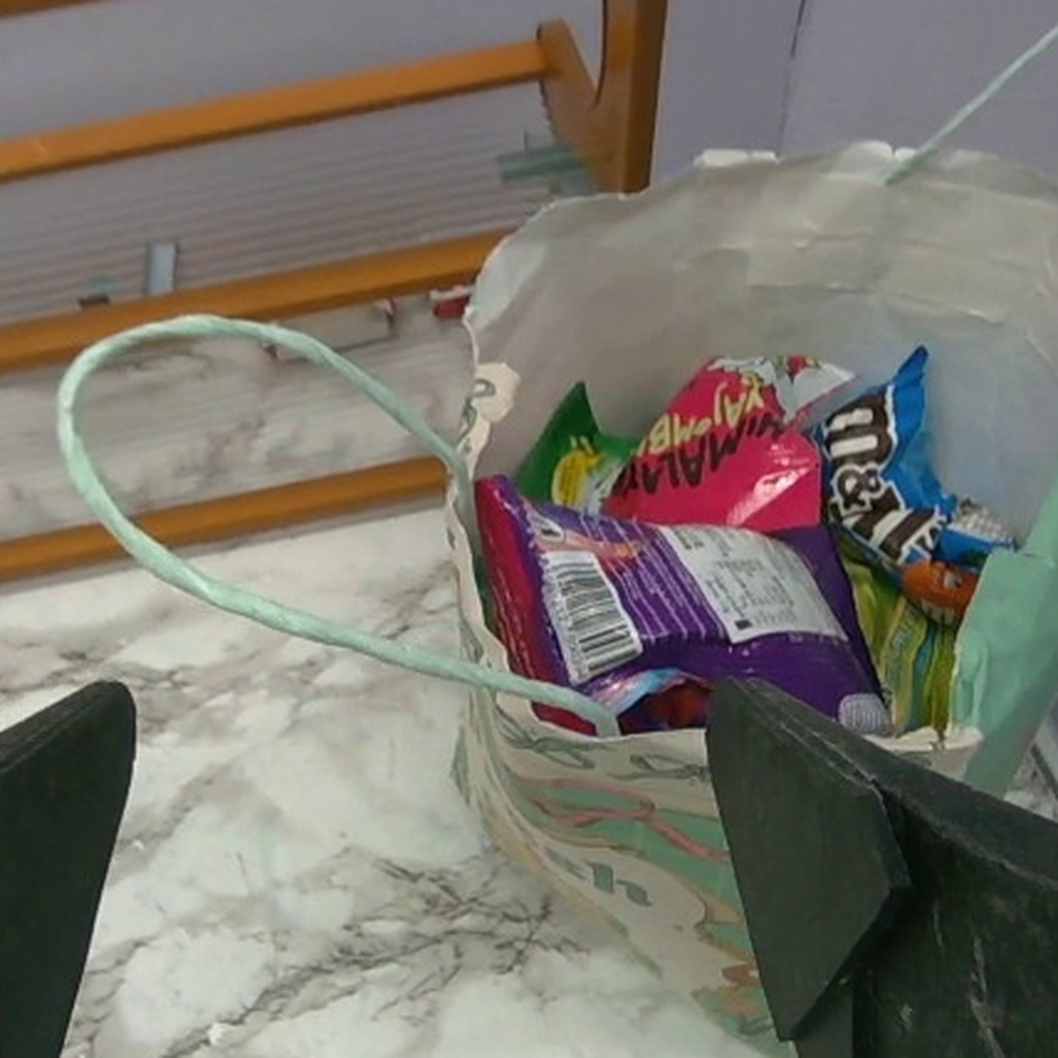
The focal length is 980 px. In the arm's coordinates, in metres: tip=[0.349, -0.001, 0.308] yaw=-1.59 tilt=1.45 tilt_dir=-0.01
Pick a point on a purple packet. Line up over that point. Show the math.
Purple packet: pixel (604, 599)
Going straight down, the gripper lands at: (505, 1005)
Offset right in the picture ≈ 0.036 m
Offset up in the picture ≈ 0.056 m
Picture right, in the arm's axes = (cos(yaw), sin(yaw)) = (cos(-1.59), sin(-1.59)) = (-0.019, -1.000)
Picture up, in the arm's axes = (-sin(yaw), cos(yaw)) = (1.000, -0.019)
Move = offset right × picture right + offset up × picture up = 0.036 × (-0.019, -1.000) + 0.056 × (1.000, -0.019) = (0.055, -0.037) m
New position = tip + move = (0.349, -0.001) + (0.055, -0.037) = (0.404, -0.038) m
Distance to move = √(0.055² + (-0.037)²) = 0.066 m
Lined up already (within 0.02 m)? 0.066 ≥ 0.02, so no
